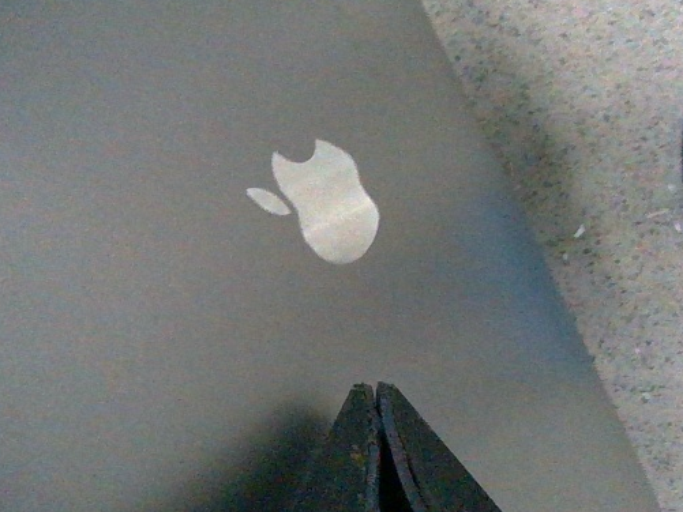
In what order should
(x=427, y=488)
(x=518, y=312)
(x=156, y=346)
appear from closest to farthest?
(x=427, y=488) < (x=156, y=346) < (x=518, y=312)

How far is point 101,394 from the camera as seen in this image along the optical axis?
0.277 feet

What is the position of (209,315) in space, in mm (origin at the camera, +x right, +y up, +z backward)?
(-25, -11, -101)

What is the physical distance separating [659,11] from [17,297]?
0.938 feet

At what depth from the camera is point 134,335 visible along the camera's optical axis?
9.0 cm

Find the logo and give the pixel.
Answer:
(321,207)

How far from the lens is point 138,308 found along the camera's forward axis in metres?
0.092

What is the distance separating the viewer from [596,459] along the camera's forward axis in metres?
0.203

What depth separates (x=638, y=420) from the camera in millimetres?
217

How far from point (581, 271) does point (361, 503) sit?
0.598 ft

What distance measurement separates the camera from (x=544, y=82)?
0.233 meters

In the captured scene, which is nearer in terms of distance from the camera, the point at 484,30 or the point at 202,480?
the point at 202,480

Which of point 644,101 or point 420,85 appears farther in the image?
point 644,101

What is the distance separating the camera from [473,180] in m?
0.208

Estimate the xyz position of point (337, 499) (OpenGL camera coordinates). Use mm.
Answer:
(-1, -31, -67)

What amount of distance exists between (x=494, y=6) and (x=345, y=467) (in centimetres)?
21.8

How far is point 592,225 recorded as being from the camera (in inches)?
8.94

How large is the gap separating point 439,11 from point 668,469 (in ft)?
0.674
